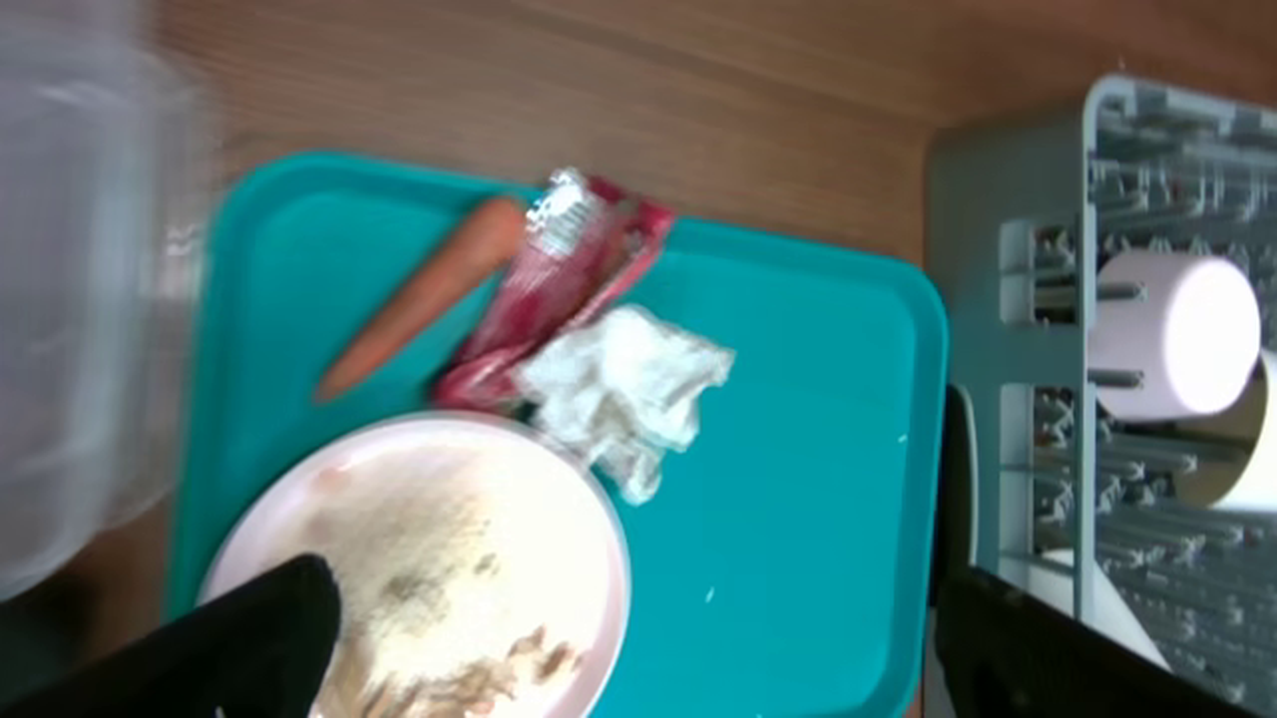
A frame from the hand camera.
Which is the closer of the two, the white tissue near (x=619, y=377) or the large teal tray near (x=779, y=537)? The white tissue, by the look of it.
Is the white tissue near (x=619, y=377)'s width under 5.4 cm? No.
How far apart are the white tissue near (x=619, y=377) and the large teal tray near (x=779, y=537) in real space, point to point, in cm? It comes to 16.1 cm.
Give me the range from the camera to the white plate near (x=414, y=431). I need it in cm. I'd estimate 28.9 cm.
